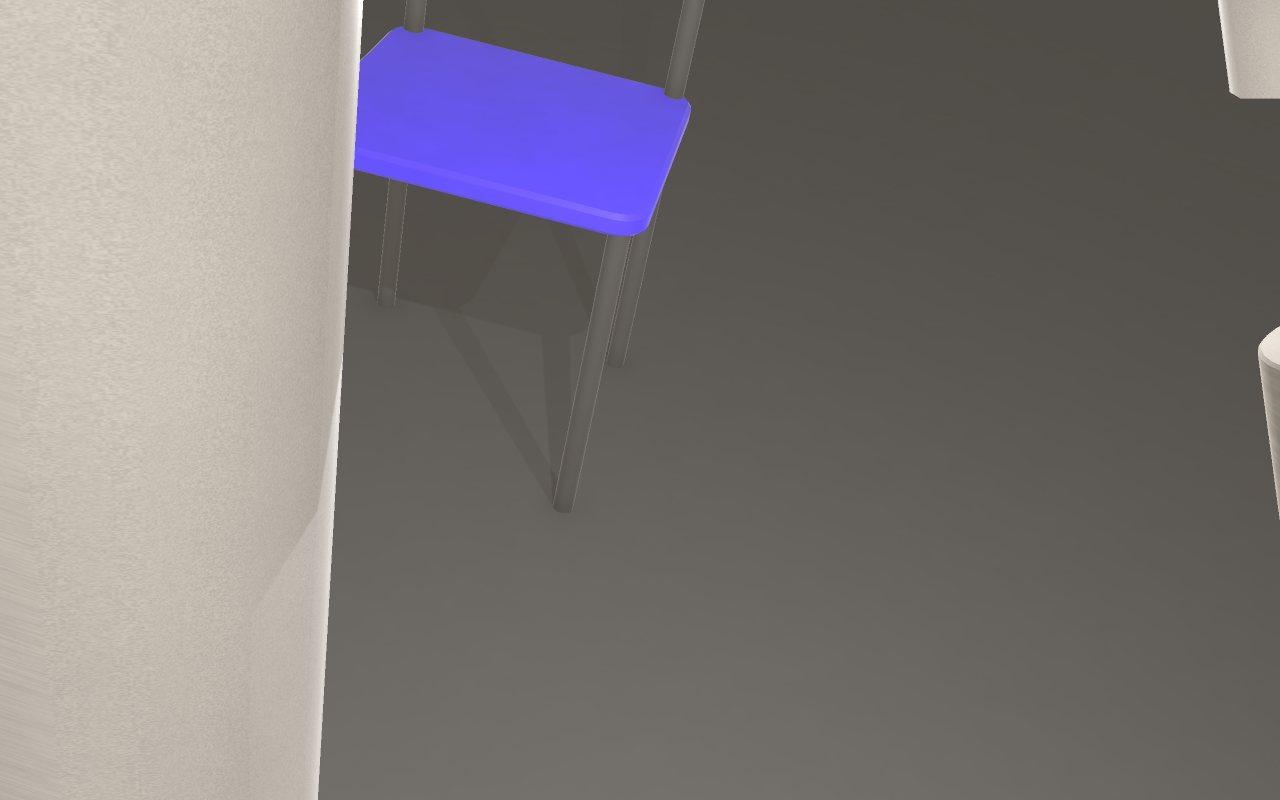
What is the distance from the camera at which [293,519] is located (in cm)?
23.1

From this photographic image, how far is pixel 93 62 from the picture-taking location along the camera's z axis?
0.538 feet

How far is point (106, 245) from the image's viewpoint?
0.178 meters

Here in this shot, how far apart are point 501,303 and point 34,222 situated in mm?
2115

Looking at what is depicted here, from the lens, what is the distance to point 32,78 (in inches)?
6.45

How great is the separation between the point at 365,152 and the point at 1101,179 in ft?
6.994

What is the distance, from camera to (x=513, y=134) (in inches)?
68.37

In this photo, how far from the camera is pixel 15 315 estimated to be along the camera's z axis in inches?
7.16

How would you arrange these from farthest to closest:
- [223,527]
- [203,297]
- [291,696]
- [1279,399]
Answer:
[1279,399], [291,696], [223,527], [203,297]

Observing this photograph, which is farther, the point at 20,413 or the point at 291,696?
the point at 291,696

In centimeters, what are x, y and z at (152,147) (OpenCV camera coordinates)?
(-6.1, -3.2, 17.3)

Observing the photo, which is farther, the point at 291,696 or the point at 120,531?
the point at 291,696

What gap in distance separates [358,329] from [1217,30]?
3419mm

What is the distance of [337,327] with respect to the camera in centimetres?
22.7

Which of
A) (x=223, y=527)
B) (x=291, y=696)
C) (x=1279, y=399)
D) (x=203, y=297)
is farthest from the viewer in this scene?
(x=1279, y=399)

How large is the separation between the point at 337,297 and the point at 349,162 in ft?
0.074

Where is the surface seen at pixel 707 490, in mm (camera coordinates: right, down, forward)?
(97, 130, 1978)

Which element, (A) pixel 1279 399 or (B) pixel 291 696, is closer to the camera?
(B) pixel 291 696

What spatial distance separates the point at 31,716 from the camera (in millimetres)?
228

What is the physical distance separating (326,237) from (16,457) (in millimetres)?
54

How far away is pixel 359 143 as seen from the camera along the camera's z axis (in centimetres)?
163.6

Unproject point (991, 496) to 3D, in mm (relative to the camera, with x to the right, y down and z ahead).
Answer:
(534, 147, 2100)

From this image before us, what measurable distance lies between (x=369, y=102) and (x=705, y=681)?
0.829m
